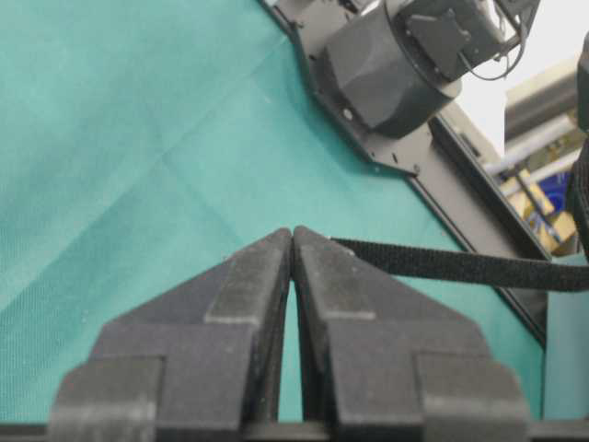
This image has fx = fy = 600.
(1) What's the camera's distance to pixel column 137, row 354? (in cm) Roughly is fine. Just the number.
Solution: 9
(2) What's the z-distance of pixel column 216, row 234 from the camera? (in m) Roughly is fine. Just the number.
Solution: 0.41
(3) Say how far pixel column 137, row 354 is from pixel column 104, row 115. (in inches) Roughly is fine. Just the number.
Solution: 13
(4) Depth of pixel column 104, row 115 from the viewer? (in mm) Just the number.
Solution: 379
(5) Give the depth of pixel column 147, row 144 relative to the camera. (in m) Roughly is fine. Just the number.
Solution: 0.40
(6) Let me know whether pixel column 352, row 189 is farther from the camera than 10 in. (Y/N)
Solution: Y
